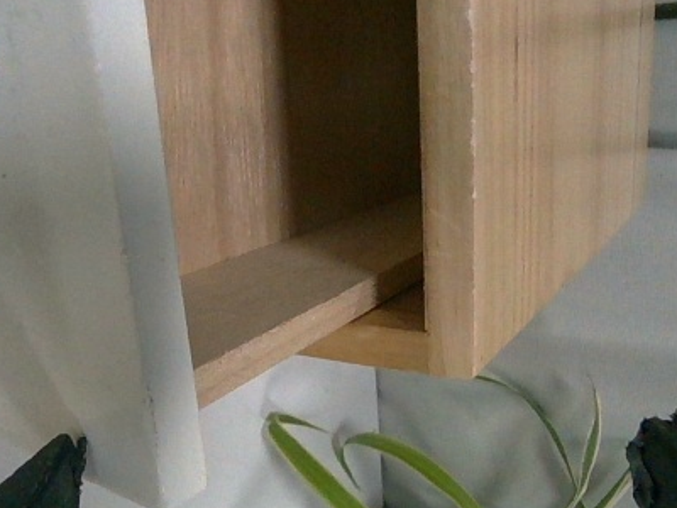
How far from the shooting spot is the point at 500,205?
156 millimetres

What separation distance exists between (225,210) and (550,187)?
0.299ft

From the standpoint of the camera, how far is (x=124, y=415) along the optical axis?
3.60 inches

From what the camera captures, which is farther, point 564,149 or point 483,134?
point 564,149

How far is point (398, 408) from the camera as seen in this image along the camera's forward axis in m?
0.552

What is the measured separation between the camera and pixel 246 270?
18.3 centimetres

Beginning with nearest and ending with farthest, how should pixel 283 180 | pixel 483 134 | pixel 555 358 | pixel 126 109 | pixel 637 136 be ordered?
1. pixel 126 109
2. pixel 483 134
3. pixel 283 180
4. pixel 637 136
5. pixel 555 358

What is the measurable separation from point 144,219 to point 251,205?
0.393 feet

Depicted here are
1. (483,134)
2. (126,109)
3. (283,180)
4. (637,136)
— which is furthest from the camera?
(637,136)

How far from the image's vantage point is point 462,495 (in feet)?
1.392

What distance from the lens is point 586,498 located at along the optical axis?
0.468 meters

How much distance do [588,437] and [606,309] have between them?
8.6cm

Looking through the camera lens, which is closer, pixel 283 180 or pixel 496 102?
pixel 496 102

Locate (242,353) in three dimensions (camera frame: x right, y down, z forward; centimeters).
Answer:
(-1.9, 1.9, 12.9)

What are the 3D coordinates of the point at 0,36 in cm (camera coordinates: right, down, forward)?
(-4.3, -2.8, 8.3)

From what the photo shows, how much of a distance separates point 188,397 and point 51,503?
2.3cm

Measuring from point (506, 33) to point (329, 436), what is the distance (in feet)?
1.309

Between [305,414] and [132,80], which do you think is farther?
[305,414]

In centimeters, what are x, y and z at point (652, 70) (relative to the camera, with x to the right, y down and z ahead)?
(17.0, -10.0, 38.9)

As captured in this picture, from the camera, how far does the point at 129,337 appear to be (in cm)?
8.6

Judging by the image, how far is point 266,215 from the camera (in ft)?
0.689

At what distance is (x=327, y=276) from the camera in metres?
0.173

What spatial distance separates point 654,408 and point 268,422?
246 millimetres
